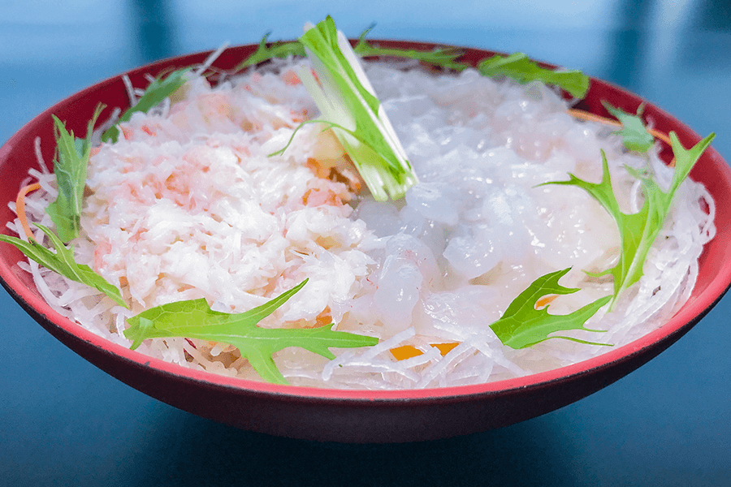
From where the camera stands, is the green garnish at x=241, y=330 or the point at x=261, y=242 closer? The green garnish at x=241, y=330.
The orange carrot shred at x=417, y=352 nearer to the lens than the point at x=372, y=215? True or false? True.
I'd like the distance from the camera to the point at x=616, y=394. 28.3 centimeters.
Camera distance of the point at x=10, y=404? 27.0 centimeters.
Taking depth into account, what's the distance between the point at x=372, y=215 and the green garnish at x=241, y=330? 7.0 centimeters.
